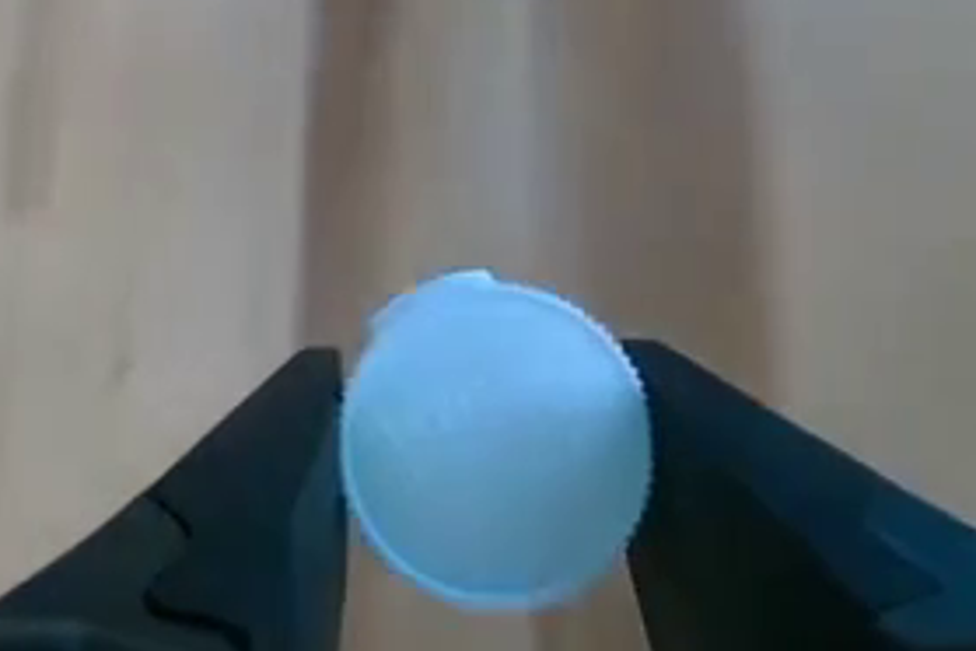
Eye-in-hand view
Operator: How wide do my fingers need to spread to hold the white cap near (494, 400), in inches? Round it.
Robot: About 1 in.
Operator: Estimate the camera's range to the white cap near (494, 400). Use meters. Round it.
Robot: About 0.09 m.
